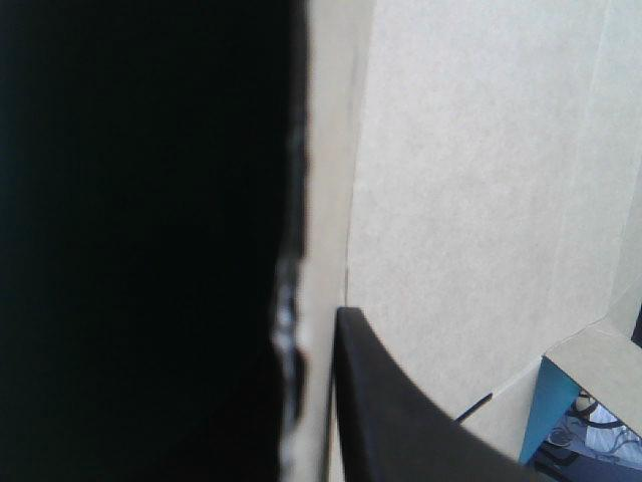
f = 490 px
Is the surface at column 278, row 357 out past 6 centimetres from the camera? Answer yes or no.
Yes
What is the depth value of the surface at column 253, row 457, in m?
I'd say 0.06 metres.
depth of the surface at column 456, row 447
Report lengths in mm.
Estimated at 65 millimetres.
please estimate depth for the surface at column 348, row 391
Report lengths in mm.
It's 86 millimetres away.
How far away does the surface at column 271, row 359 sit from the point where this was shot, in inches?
Looks like 4 inches.
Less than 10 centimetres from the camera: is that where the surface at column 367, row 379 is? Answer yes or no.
Yes
